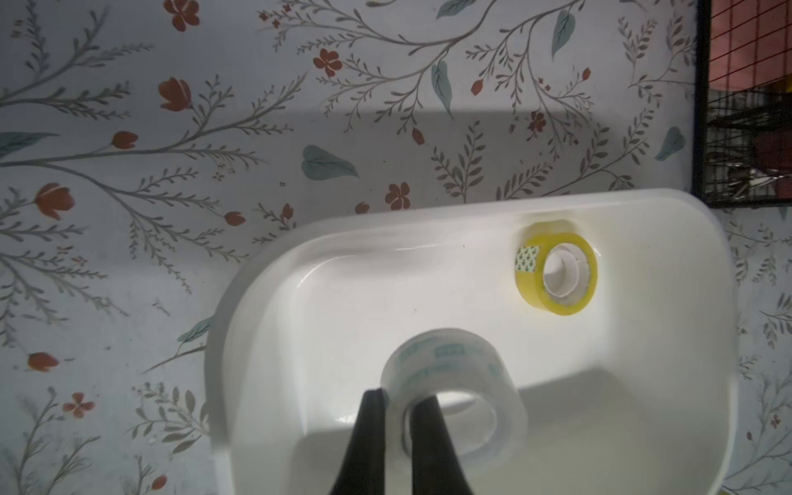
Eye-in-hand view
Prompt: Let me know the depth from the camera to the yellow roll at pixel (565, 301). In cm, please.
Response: 17.5 centimeters or so.

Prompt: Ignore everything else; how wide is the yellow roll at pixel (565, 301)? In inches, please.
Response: The yellow roll at pixel (565, 301): about 2.0 inches.

